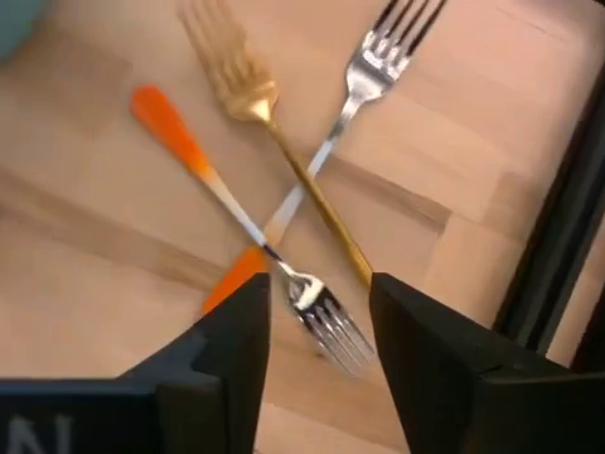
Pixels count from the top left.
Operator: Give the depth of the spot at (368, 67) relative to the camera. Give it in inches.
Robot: About 8.5 in from the camera.
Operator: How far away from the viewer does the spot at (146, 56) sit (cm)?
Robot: Roughly 19.9 cm from the viewpoint.
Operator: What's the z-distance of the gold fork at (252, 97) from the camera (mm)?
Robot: Its depth is about 207 mm.
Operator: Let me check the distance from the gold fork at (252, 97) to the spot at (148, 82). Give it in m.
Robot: Just about 0.052 m.
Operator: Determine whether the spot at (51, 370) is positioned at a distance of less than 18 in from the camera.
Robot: Yes
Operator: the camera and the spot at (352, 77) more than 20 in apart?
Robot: No
